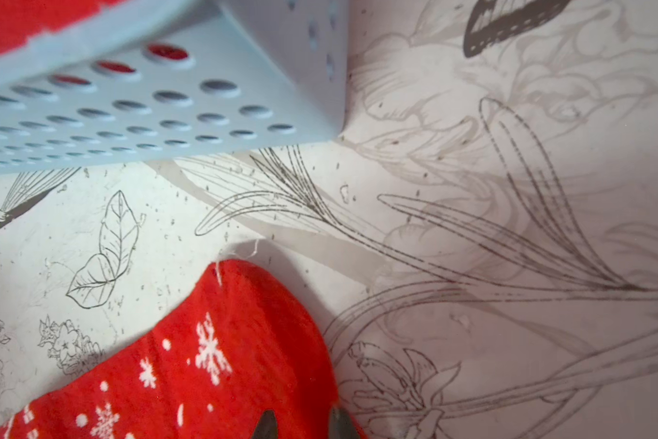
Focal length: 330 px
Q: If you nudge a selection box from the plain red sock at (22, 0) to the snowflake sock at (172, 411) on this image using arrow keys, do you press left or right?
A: right
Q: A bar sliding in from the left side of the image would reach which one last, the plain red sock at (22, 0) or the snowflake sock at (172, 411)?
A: the snowflake sock
